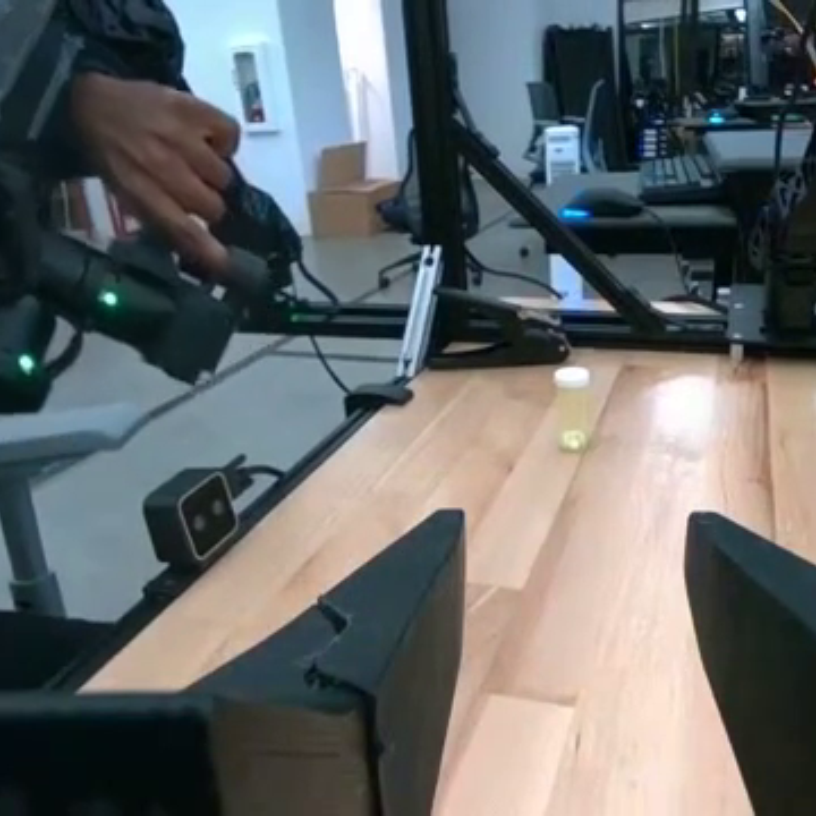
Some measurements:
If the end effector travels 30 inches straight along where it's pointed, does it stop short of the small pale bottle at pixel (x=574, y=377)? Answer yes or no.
No.

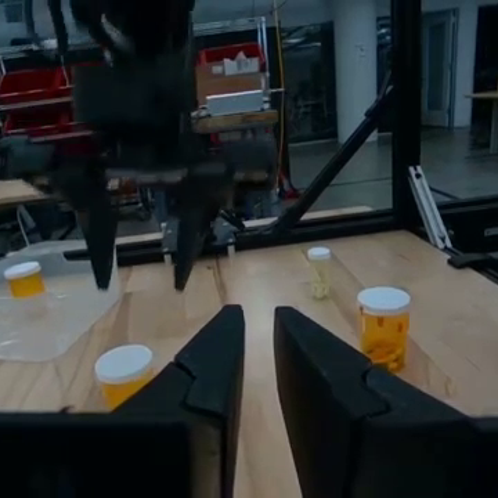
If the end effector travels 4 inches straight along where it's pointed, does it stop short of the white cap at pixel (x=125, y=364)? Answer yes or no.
Yes.

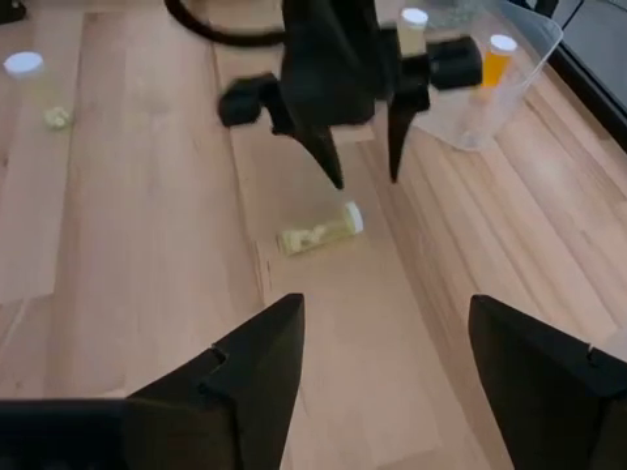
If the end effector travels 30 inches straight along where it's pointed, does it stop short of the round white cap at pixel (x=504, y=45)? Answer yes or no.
No.

